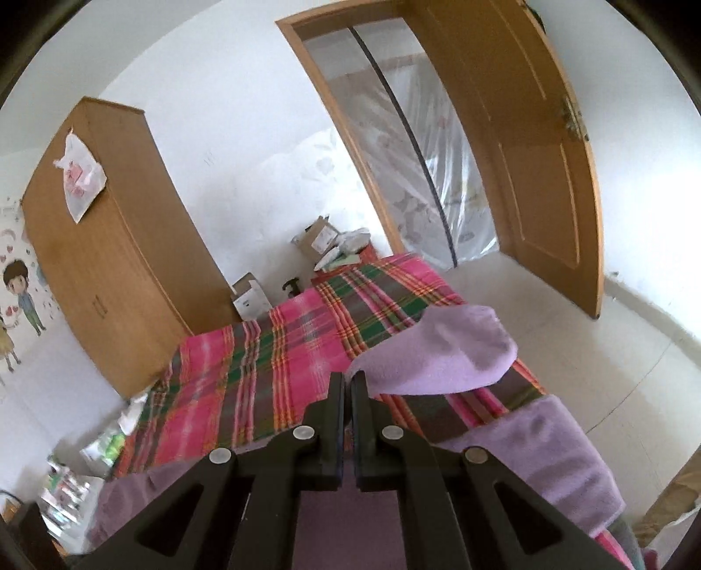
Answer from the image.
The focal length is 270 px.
Check whether the distance from the camera to the point at pixel <443, 355> exceeds 1 foot. -> no
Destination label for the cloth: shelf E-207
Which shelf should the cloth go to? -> The cloth should go to shelf E-207.
At what distance from the camera does the open wooden door at pixel <525, 145> appear? -> 2.9 feet
From the viewpoint of this shot, is the plaid bed cover at pixel <272, 373> under 0.8 feet away? -> no
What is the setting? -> It is a bedroom with white walls and a pale tiled floor.
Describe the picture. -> A black gripper holds a light purple cloth over a bed with a pink and green plaid cover, with a wooden wardrobe and an open wooden door behind.
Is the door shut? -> No, the door is open.
Checking: how far is the spot at <352, 214> from my camera right now? -> 4.5 feet
